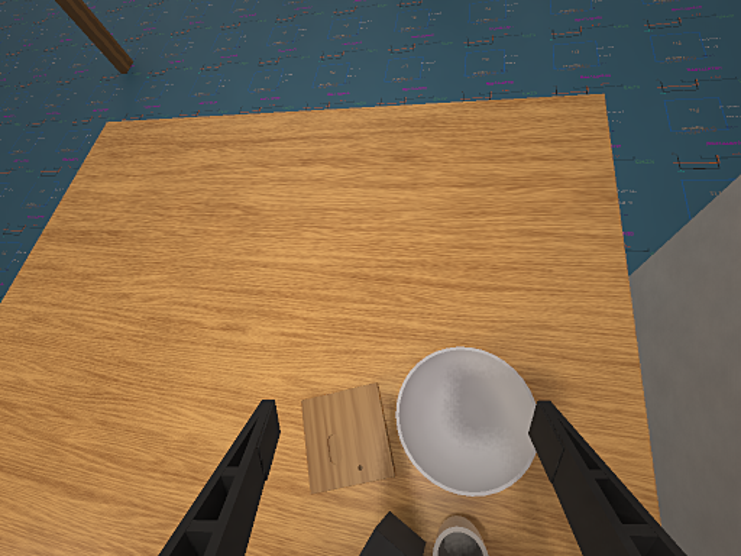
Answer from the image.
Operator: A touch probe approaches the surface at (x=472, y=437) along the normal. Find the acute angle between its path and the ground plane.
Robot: 90°
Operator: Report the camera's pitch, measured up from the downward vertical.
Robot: 27°
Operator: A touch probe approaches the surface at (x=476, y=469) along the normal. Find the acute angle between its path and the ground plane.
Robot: 50°
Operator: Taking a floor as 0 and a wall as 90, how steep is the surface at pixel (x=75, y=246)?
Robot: 0°
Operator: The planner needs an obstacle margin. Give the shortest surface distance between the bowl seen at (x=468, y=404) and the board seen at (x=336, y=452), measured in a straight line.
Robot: 0.025m
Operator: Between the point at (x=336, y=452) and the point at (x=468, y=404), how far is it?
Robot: 0.149m
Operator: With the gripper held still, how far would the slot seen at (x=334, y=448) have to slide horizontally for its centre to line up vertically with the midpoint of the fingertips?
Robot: 0.107m
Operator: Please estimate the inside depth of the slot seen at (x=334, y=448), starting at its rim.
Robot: 0.003m
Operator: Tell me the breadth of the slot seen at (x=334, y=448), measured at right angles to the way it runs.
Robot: 0.014m
